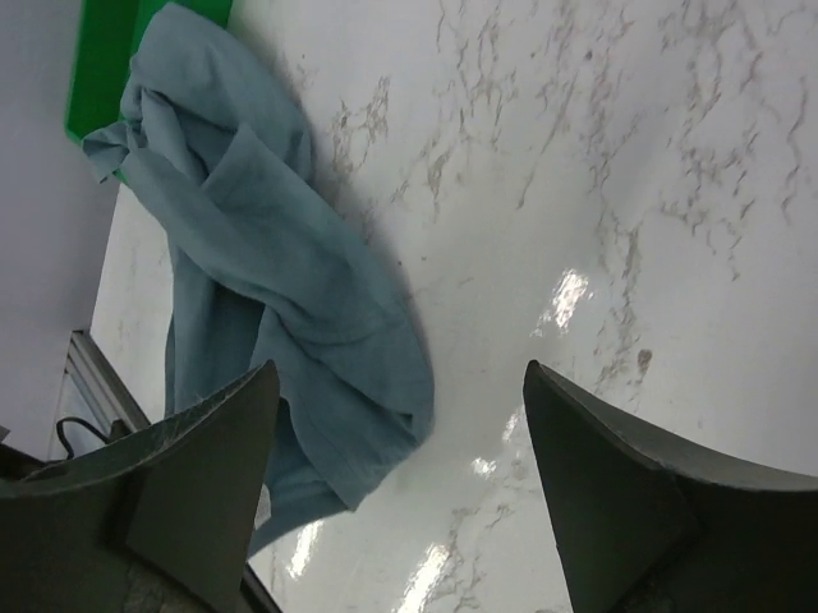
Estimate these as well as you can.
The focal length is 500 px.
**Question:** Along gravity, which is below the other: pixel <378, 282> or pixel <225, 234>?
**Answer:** pixel <378, 282>

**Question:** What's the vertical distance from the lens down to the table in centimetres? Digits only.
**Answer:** 29.8

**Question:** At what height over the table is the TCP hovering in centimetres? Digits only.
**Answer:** 18.2

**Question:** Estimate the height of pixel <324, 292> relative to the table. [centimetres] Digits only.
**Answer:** 4.3

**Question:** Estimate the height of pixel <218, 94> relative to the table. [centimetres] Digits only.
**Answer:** 5.5

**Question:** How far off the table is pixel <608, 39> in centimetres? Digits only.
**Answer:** 0.0

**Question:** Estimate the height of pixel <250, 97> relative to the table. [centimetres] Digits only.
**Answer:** 4.3

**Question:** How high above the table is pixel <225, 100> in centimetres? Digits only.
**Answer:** 5.2

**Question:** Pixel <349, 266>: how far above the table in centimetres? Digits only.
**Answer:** 2.9

